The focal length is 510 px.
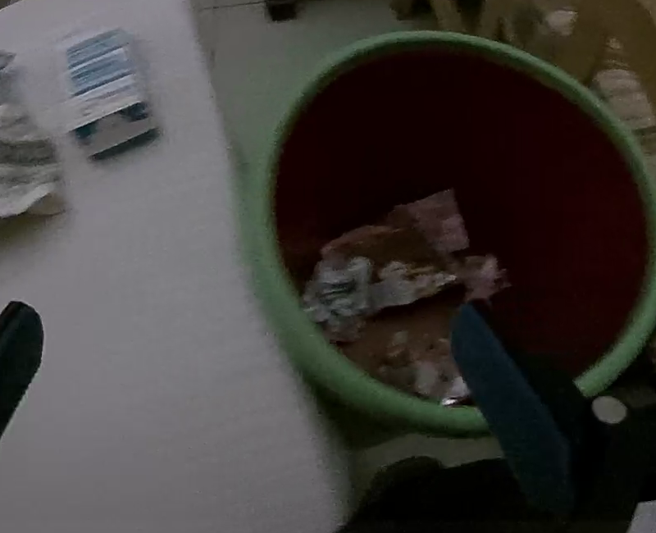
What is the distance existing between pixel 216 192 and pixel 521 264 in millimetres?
277

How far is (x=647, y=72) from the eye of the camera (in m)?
0.268

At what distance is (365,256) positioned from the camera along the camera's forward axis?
1.447 ft

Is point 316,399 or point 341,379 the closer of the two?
point 341,379

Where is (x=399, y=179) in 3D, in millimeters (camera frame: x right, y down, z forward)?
(62, -73, 423)

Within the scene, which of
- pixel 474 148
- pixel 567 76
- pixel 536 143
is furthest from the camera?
pixel 474 148

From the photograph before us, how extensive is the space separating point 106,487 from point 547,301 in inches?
13.23

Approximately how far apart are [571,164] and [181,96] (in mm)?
278

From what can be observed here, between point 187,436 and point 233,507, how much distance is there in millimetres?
44

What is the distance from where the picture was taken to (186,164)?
298 millimetres

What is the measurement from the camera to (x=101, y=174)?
29.5 centimetres

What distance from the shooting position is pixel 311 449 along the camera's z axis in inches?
9.48

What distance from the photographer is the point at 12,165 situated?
258 millimetres

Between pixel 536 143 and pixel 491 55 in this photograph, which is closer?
pixel 491 55

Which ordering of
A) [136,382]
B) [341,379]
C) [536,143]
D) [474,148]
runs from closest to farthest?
[341,379] < [136,382] < [536,143] < [474,148]

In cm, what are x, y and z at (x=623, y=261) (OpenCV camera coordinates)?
(18.4, 0.6, 27.6)

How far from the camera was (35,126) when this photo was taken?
284 mm

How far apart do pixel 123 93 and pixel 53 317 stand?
5.58 inches

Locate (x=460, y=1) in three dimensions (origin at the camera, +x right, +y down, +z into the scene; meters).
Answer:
(0.208, -0.375, 0.651)

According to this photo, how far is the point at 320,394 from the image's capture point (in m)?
0.257

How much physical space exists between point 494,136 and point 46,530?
39.2cm

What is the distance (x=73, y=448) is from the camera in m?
0.235

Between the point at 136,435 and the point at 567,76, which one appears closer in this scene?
the point at 136,435
